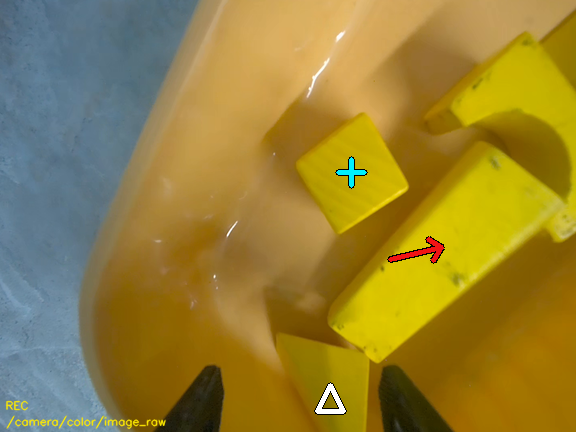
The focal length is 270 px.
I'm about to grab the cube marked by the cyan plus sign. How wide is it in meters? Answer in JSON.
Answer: {"estimate_m": 0.030}
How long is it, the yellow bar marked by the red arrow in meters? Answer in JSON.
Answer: {"estimate_m": 0.086}
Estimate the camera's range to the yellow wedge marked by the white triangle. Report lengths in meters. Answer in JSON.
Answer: {"estimate_m": 0.114}
